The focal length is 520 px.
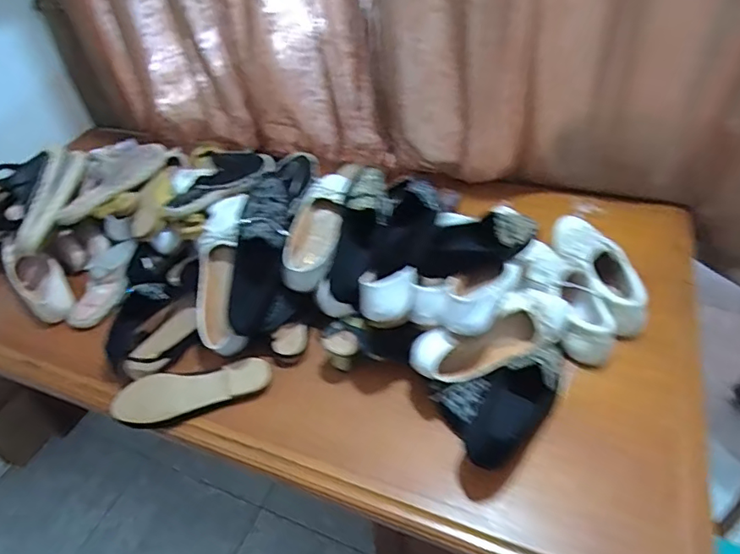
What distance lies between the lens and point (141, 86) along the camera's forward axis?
141.1 centimetres

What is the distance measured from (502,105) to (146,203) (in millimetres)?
718

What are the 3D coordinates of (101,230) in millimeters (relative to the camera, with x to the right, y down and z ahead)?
(-541, -93, 1013)

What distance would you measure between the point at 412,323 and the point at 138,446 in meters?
1.20

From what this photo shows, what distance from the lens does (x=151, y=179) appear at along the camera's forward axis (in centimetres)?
105.4

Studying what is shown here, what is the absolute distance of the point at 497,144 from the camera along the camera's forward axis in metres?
1.08

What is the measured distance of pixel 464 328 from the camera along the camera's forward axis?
0.70 meters

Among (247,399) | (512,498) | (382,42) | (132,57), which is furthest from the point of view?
(132,57)

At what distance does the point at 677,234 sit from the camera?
3.387 feet

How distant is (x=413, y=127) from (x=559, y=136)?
0.28 meters

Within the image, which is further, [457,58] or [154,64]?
[154,64]

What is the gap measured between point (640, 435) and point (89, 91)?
1.62 m

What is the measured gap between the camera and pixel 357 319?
817mm

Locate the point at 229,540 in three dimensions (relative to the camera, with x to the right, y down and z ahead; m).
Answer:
(-0.374, 0.700, 1.359)

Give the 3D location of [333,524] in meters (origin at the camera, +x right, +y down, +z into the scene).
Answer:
(-0.096, 0.640, 1.337)

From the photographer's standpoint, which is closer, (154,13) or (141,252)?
(141,252)

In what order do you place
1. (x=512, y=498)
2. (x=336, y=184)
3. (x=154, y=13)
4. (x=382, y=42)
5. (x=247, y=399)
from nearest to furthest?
(x=512, y=498), (x=247, y=399), (x=336, y=184), (x=382, y=42), (x=154, y=13)

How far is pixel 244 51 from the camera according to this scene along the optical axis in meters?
1.12

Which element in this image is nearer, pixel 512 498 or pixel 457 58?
pixel 512 498

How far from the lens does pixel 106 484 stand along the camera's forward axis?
1493mm

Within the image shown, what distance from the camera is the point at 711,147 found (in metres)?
0.98

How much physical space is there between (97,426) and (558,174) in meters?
1.56

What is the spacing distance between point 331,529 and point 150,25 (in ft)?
4.40
